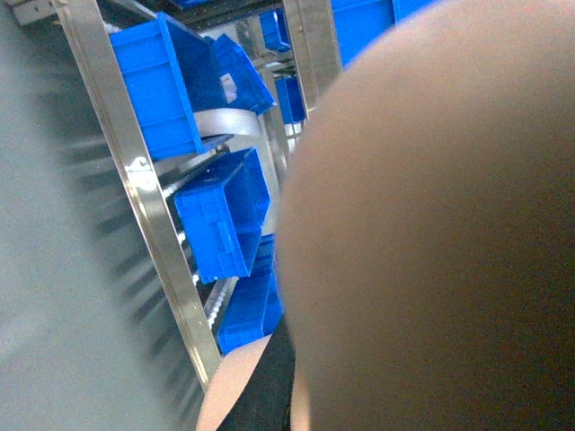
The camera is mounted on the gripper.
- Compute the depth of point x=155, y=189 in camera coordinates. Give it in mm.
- 965 millimetres
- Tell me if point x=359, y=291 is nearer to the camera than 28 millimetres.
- No
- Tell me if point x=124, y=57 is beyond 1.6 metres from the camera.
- No
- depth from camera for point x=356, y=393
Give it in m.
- 0.062 metres
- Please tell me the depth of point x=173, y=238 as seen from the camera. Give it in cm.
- 101.2 centimetres
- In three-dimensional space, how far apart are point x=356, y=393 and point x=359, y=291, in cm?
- 1.8 centimetres
